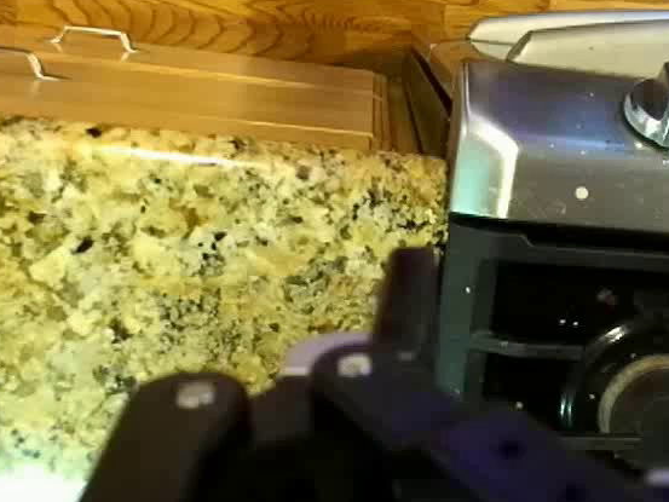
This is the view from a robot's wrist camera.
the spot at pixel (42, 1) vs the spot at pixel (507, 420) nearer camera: the spot at pixel (507, 420)
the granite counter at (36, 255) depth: 0.539 m
